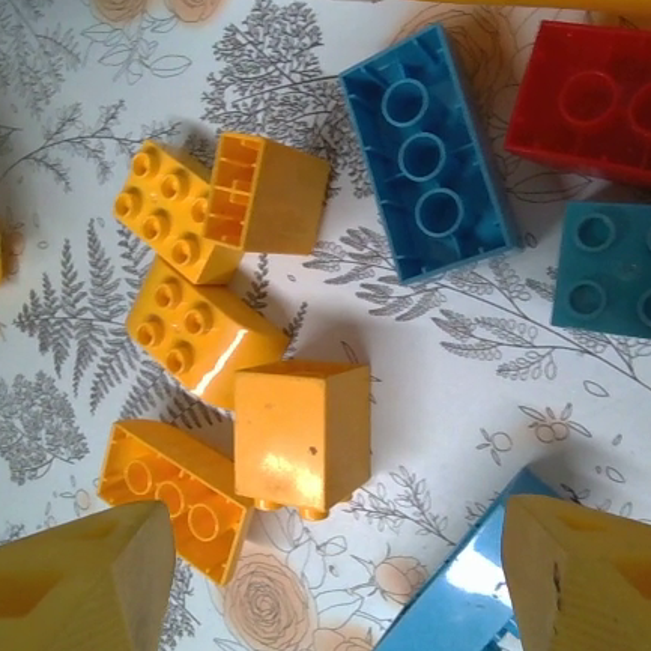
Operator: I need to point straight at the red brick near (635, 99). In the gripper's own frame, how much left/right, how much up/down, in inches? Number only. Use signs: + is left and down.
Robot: [-2.7, -2.2]
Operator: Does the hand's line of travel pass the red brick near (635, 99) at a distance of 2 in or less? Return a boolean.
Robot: false
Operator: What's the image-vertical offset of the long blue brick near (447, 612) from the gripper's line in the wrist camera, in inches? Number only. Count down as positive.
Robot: 2.5
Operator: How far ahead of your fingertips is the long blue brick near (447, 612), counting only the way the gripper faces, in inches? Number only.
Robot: 1.2
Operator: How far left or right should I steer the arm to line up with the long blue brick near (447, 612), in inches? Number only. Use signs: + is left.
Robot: -1.1
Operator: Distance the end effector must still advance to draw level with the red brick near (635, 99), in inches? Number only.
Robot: 2.8
